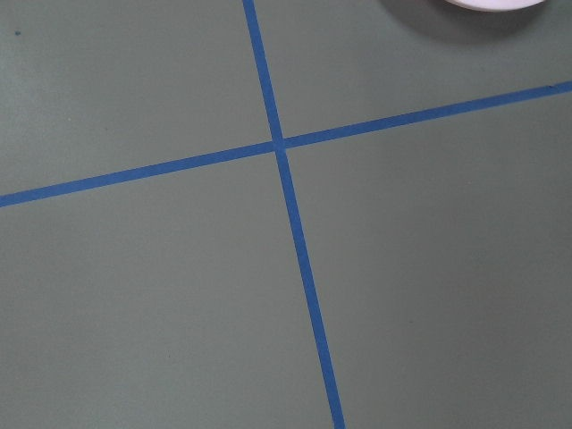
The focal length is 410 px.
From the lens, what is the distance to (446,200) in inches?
15.20

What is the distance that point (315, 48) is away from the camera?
39.3 cm

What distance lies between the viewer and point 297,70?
1.280 feet

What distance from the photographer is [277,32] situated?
392 mm

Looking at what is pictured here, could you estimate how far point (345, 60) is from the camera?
0.39 meters

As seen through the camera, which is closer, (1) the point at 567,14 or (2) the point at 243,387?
(2) the point at 243,387

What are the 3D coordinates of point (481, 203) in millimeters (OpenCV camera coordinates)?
(182, -12, 387)

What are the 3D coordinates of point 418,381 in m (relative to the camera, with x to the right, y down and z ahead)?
(0.119, 0.149, 0.373)

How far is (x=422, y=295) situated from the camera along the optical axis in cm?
37.9

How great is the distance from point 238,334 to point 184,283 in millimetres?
66

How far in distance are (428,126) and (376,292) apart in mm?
163

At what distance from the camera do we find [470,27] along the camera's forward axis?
15.75 inches

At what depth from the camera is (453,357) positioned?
0.38 metres

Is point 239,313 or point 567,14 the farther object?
point 567,14

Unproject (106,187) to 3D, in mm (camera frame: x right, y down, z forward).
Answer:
(-162, -26, 375)

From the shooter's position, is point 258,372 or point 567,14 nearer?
point 258,372

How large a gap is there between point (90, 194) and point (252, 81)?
180 millimetres

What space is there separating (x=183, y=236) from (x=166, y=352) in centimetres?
10.3

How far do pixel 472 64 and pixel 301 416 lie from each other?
364 mm

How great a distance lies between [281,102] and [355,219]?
5.08 inches

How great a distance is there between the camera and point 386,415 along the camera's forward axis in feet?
1.22
